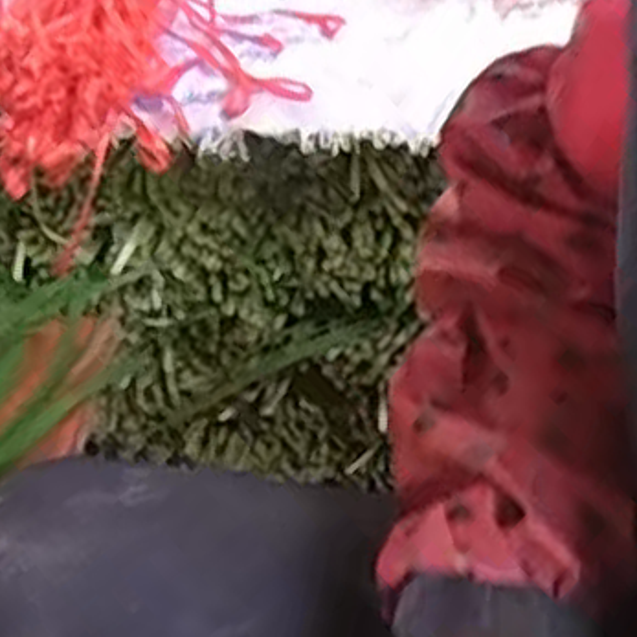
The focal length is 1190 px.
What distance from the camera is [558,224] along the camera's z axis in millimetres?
360

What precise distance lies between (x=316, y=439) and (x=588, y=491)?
25.45 inches

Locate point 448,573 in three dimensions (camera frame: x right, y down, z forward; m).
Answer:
(0.037, 0.072, 0.335)

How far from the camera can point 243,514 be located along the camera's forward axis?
42.8 centimetres

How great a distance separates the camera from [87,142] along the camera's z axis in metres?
0.681

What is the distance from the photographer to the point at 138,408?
93.7cm

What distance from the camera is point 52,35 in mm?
712

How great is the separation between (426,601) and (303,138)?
0.399 metres

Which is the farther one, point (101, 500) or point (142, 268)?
point (142, 268)

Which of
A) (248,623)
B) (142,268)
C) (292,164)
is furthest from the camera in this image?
(142,268)

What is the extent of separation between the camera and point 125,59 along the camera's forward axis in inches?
28.57

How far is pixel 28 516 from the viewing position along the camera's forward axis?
0.430 metres

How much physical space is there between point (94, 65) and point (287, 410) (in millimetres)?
351

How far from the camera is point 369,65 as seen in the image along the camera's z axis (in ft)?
2.392

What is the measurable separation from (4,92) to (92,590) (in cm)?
37.1

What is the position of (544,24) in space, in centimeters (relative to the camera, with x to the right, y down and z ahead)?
(14.3, -18.7, 77.0)

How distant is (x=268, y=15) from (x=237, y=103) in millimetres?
114

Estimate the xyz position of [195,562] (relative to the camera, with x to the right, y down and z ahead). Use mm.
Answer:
(-43, 86, 417)

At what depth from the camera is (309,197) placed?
793mm

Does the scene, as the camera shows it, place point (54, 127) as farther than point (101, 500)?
Yes

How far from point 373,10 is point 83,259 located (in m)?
0.262

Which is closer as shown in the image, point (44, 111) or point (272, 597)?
point (272, 597)

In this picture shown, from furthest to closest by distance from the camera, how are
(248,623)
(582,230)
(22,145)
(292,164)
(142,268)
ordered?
(142,268) → (292,164) → (22,145) → (248,623) → (582,230)
